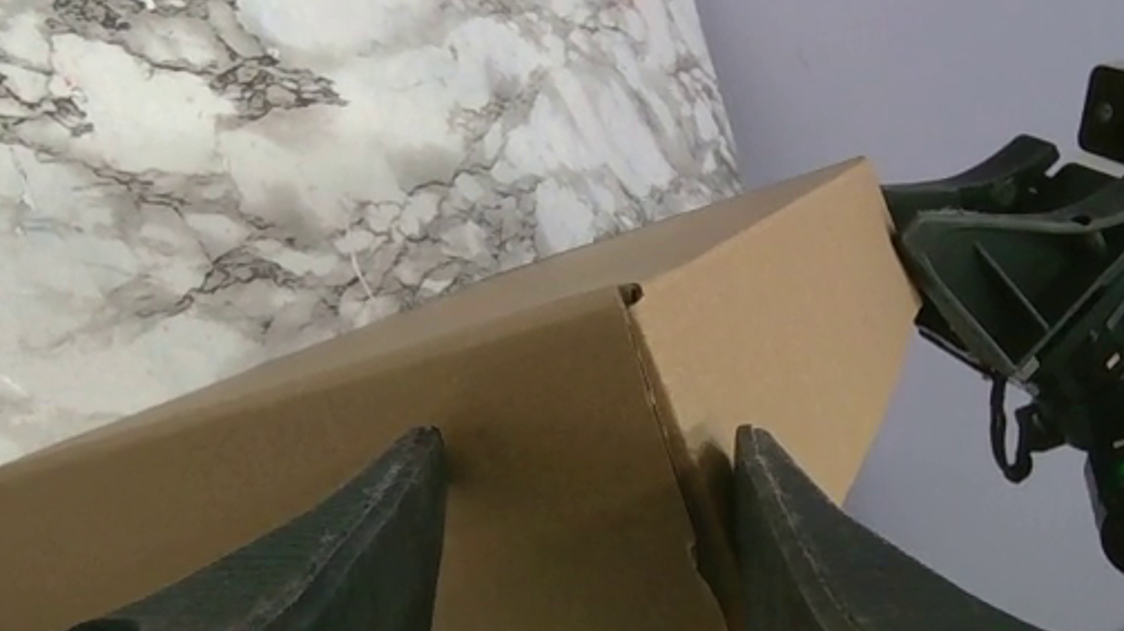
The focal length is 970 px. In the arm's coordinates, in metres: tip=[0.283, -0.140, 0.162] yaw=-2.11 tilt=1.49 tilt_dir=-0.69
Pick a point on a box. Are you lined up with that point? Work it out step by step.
Box: at (589, 366)
Going straight down, the gripper lands at: (581, 450)
Error right in the picture ≈ -0.014 m
Error up in the picture ≈ 0.006 m
Picture right, in the arm's axes = (cos(yaw), sin(yaw)) = (cos(-2.11), sin(-2.11)) = (-0.513, -0.858)
Picture up, in the arm's axes = (-sin(yaw), cos(yaw)) = (0.858, -0.513)
Move = error right × picture right + error up × picture up = -0.014 × (-0.513, -0.858) + 0.006 × (0.858, -0.513) = (0.012, 0.009) m
Target = tip + move = (0.283, -0.140) + (0.012, 0.009) = (0.295, -0.131) m
Length of the move = √(0.012² + 0.009²) = 0.015 m
Lined up (within 0.02 m)? 0.015 < 0.02, so yes
